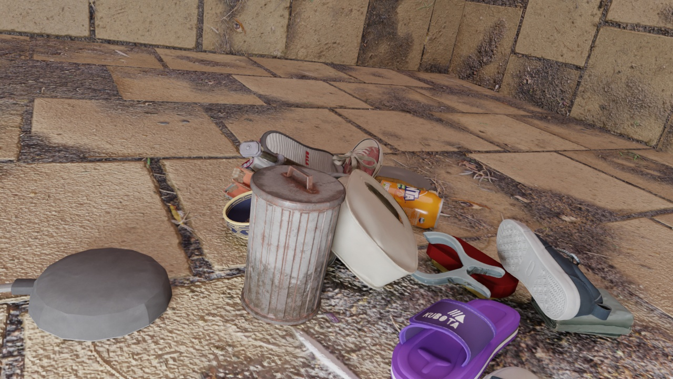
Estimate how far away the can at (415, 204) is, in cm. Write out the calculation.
Edges: (381, 184), (443, 199)
True size across the view: about 13.8 cm
Size in pixels = sqrt((443 - 381)^2 + (199 - 184)^2) = 64 px
Focal length: about 480 px
Depth = focal length * true size / size in pixels = 480 * 13.8 / 64 = 103.5 cm
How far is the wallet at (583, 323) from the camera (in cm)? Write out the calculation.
Edges: (532, 306), (632, 314)
True size across the view: about 16.6 cm
Size in pixels = sqrt((632 - 532)^2 + (314 - 306)^2) = 100 px
Depth = focal length * true size / size in pixels = 480 * 16.6 / 100 = 79.7 cm
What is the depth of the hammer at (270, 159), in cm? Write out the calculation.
Edges: (241, 166), (346, 174)
True size across the view: about 17.2 cm
Size in pixels = sqrt((346 - 241)^2 + (174 - 166)^2) = 105 px
Depth = focal length * true size / size in pixels = 480 * 17.2 / 105 = 78.6 cm
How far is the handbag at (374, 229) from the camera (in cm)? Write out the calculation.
Edges: (373, 177), (373, 288)
True size across the view: about 19.0 cm
Size in pixels = 288 - 177 = 111 px
Depth = focal length * true size / size in pixels = 480 * 19.0 / 111 = 82.2 cm
